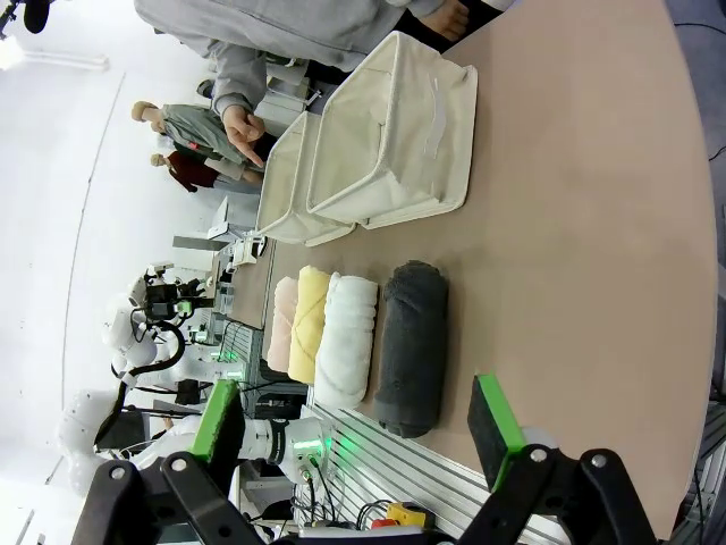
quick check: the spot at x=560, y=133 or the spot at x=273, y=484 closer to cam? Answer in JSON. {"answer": "spot at x=560, y=133"}
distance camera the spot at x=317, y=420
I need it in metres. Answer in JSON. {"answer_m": 1.120}
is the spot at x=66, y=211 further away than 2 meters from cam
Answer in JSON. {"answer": true}
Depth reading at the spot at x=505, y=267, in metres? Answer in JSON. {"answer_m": 0.436}
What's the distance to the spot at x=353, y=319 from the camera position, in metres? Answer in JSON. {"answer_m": 0.629}
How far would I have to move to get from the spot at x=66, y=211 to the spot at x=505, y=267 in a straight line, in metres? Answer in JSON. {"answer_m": 5.370}
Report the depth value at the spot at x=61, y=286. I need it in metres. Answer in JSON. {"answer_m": 4.014}
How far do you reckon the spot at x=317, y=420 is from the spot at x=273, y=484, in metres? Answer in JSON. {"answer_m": 1.445}
